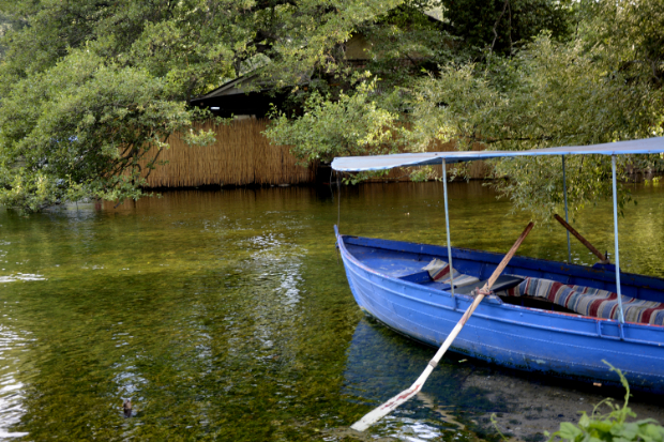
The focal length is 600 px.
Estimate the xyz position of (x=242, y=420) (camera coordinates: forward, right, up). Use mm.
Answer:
(4863, -731, -1628)

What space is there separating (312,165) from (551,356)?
18.6 meters

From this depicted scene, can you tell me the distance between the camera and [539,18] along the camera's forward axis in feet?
70.1

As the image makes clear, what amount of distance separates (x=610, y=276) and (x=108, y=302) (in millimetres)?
6615

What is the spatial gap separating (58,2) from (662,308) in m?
17.5

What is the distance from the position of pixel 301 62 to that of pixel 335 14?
5.78ft

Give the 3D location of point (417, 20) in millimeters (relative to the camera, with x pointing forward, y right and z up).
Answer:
(21859, 3127, 7355)

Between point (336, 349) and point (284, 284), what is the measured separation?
2872 millimetres

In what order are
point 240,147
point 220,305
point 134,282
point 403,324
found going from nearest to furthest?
point 403,324, point 220,305, point 134,282, point 240,147

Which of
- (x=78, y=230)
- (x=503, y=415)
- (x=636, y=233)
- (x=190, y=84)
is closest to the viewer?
(x=503, y=415)

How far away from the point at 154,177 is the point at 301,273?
14.8 m

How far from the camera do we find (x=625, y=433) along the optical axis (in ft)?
6.93

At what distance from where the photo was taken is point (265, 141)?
2284 cm

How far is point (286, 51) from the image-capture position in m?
17.1

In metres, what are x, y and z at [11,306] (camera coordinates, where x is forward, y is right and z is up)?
(8.39, -4.52, -1.21)

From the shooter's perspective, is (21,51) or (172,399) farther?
(21,51)

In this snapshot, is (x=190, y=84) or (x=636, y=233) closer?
(x=636, y=233)

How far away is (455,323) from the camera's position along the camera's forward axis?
19.2 feet

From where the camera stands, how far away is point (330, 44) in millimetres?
17031

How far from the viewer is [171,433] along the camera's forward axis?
15.3ft

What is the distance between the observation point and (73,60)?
14664 millimetres

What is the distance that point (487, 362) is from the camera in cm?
584

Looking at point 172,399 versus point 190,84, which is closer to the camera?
point 172,399
